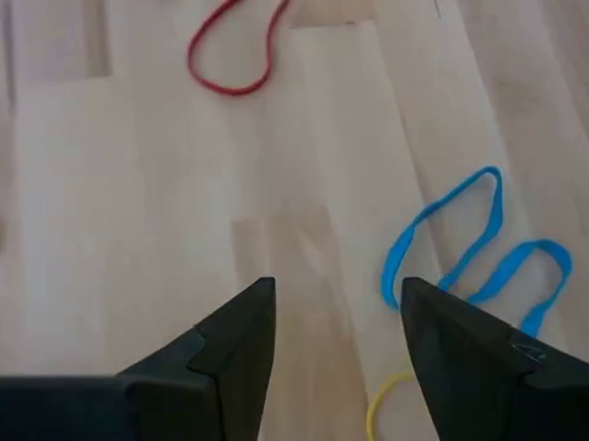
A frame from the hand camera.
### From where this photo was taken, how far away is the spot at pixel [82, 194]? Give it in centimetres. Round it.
17 centimetres

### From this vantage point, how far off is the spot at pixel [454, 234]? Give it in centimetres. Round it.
18 centimetres

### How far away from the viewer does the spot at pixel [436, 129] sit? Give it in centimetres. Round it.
19 centimetres

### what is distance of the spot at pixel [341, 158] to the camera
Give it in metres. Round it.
0.18 metres

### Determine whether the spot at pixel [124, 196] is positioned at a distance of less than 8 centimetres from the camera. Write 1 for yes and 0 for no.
0

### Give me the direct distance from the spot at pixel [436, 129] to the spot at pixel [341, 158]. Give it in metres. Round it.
0.05 metres

